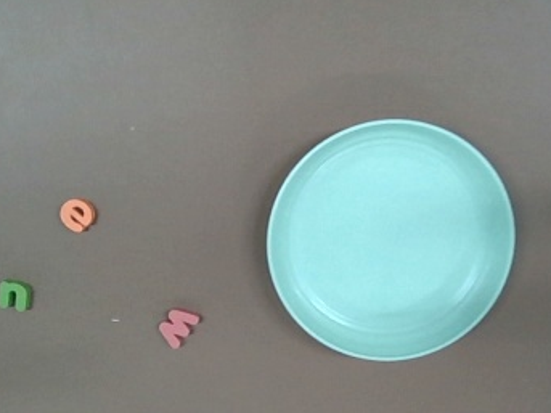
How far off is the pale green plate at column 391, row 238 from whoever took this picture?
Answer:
Close to 0.51 metres.
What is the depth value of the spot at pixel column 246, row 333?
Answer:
Its depth is about 0.54 metres.
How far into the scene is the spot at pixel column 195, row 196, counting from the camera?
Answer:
About 0.52 metres from the camera.
